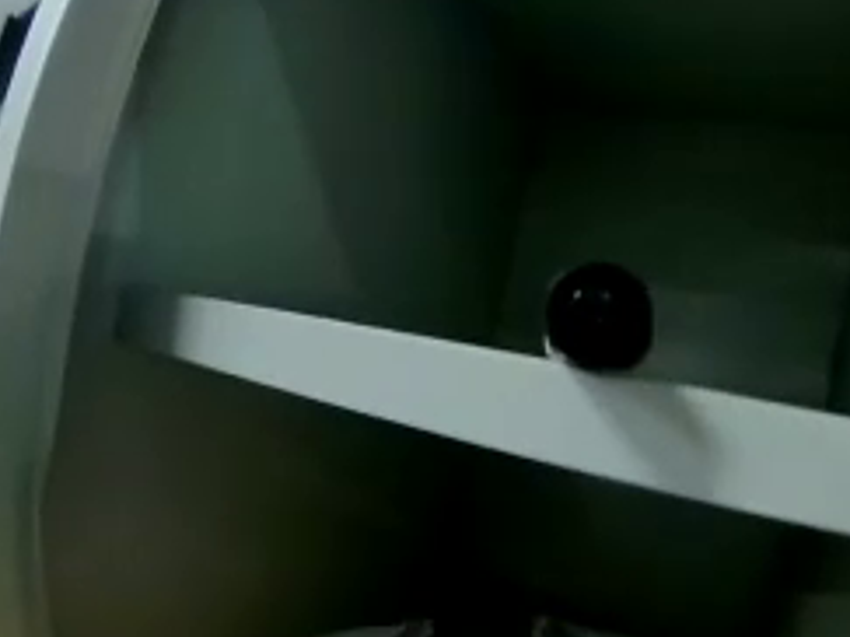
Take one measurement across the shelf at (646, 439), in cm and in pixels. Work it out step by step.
Actual span ≈ 2.0 cm
Opposite edges: (636, 488), (658, 382)
Span in the image = √((658 − 636)² + (488 − 382)²) = 108 px
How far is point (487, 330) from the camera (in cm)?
47.5
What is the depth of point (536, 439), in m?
0.105
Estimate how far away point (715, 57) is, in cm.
33.6
